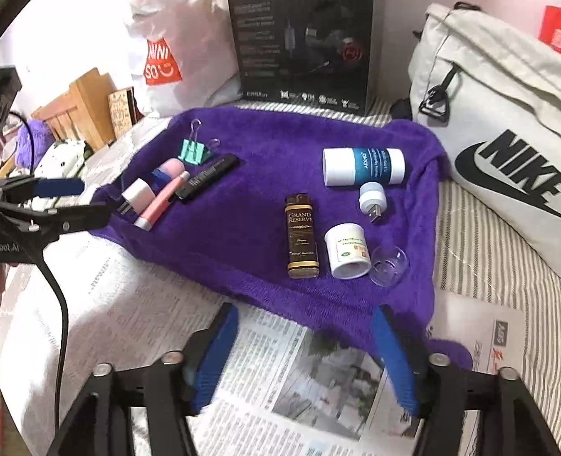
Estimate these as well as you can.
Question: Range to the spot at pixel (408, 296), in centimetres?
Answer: 14.0 centimetres, roughly.

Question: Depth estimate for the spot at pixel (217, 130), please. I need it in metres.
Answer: About 0.327 metres from the camera.

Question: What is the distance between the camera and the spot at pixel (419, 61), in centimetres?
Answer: The depth is 20.8 centimetres.

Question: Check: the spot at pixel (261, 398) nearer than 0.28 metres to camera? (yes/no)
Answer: Yes

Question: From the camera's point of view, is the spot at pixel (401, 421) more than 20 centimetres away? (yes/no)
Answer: No

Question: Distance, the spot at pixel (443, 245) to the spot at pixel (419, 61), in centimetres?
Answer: 20.3 centimetres or so.

